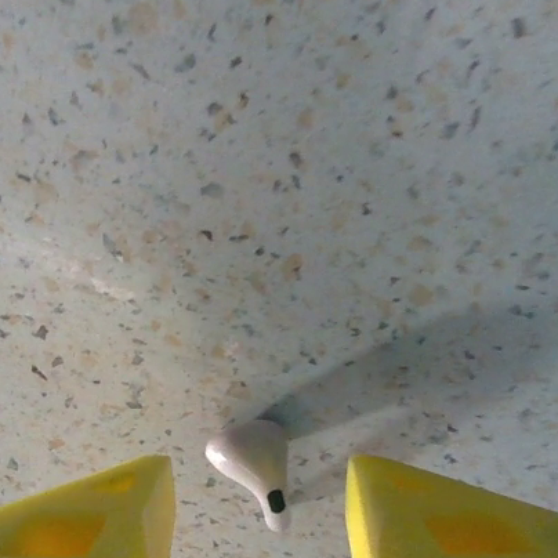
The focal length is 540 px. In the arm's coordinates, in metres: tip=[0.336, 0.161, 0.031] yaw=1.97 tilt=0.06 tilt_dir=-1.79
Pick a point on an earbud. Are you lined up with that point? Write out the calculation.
Earbud: at (250, 453)
Spot straight below the gripper: (262, 407)
Gap right in the image ≈ -0.002 m
Gap up in the image ≈ -0.006 m
Image right, in the arm's axes = (cos(yaw), sin(yaw)) = (cos(1.97), sin(1.97)) = (-0.389, 0.921)
Image up, in the arm's axes = (-sin(yaw), cos(yaw)) = (-0.921, -0.389)
Move = gap right * image right + gap up * image up = -0.002 * (-0.389, 0.921) + (-0.006) * (-0.921, -0.389) = (0.006, 0.000) m
Target = tip + move = (0.336, 0.161) + (0.006, 0.000) = (0.342, 0.161) m
Distance to move = sqrt(0.006^2 + 0.000^2) = 0.006 m
Lined up (within 0.02 m)? 0.006 < 0.02, so yes
